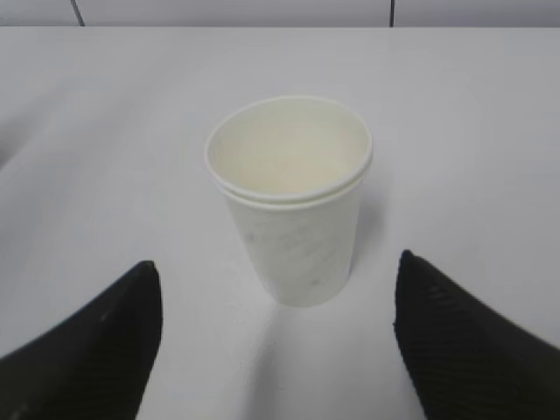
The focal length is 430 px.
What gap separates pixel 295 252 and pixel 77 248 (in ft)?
0.532

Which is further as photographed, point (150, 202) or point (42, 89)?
point (42, 89)

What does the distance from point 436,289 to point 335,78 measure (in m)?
0.331

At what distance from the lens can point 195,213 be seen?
28.9 centimetres

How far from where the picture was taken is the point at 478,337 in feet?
0.259

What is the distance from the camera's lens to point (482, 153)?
0.299 meters

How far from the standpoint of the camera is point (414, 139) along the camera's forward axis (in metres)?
0.320

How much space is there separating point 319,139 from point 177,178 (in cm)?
14.5

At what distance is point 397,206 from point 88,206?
0.702 feet

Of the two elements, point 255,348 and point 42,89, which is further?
point 42,89

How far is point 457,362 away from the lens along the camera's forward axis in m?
0.084

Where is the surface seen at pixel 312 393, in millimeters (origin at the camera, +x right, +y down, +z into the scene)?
(14, 89, 192)

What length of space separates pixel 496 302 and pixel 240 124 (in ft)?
0.504

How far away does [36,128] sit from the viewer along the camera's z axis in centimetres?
39.8

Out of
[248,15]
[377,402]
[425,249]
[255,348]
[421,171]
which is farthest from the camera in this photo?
[248,15]

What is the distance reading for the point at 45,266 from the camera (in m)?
0.270

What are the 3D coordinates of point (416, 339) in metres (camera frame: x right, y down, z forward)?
(0.031, 0.034, 0.101)

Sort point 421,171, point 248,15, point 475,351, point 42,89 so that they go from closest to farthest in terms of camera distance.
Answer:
1. point 475,351
2. point 421,171
3. point 42,89
4. point 248,15

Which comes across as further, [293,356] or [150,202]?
[150,202]

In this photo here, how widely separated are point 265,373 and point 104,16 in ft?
1.763

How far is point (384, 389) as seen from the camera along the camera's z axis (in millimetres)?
189

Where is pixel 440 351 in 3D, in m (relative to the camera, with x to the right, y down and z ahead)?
(0.033, 0.033, 0.090)

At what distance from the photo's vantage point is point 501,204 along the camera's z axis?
0.859 feet
